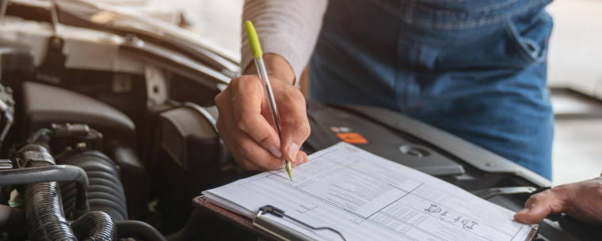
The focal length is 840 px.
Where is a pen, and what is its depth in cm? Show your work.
Pixel: (266, 84)
Edges: (247, 20), (291, 180)
Size in the image = √((291 - 247)² + (180 - 20)²) = 166 px
Real size ≈ 14.8 cm
Distance from the camera = focal length × real size / size in the image = 840 × 14.8 / 166 = 74.9 cm
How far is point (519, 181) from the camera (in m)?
0.788
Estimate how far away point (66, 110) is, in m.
0.795
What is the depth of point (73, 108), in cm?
80.0
